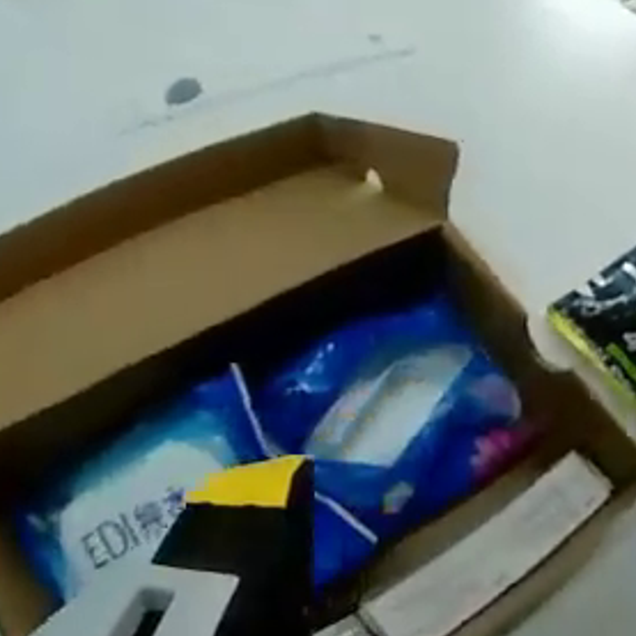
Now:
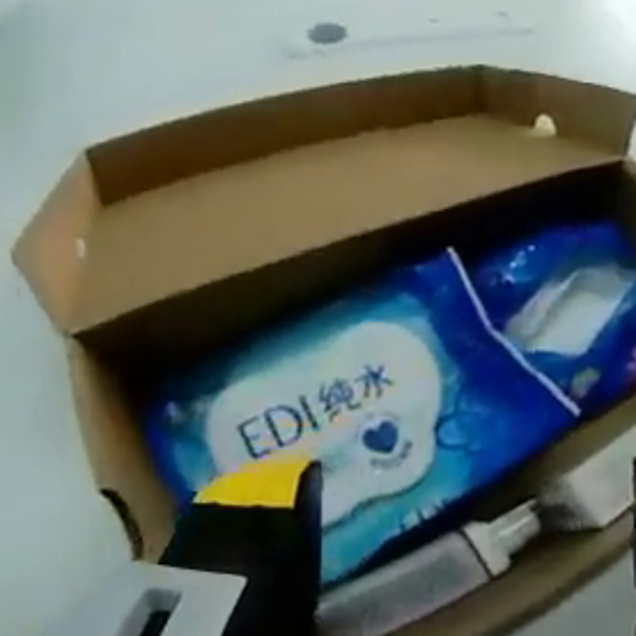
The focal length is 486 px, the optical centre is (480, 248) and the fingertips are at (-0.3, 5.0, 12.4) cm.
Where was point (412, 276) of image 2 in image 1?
[197, 397]
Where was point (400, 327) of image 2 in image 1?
[197, 447]
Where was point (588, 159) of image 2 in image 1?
[407, 227]
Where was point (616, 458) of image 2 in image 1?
[432, 581]
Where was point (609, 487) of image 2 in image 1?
[419, 615]
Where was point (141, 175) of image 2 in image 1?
[5, 281]
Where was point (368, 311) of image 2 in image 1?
[168, 431]
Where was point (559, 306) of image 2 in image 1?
[374, 406]
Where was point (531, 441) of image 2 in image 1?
[327, 570]
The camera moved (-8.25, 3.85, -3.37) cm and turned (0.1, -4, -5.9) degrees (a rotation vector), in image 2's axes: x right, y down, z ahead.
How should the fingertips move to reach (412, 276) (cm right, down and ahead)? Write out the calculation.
Same point in image 1: (197, 397)
Lens distortion: too large to triangulate
Depth by eye ≈ 21.8 cm
Right of the camera = (x - centre x) · depth / focal length = (412 - 480) · 21.8 / 486 = -3.1 cm
Down from the camera = (y - centre y) · depth / focal length = (276 - 248) · 21.8 / 486 = 1.3 cm
From the fingertips = (right, down, depth) - fingertips = (-3.1, 1.3, 21.8) - (-0.3, 5.0, 12.4) = (-2.8, -3.7, 9.4) cm
Would closing now pinch that exact spot? no
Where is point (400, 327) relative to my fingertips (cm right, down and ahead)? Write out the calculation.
Same point in image 1: (197, 447)
Lens distortion: too large to triangulate
Depth by eye ≈ 21.1 cm
Right of the camera = (x - centre x) · depth / focal length = (400 - 480) · 21.1 / 486 = -3.5 cm
Down from the camera = (y - centre y) · depth / focal length = (327 - 248) · 21.1 / 486 = 3.4 cm
From the fingertips = (right, down, depth) - fingertips = (-3.5, 3.4, 21.1) - (-0.3, 5.0, 12.4) = (-3.2, -1.6, 8.7) cm
Would closing now pinch that exact spot? no
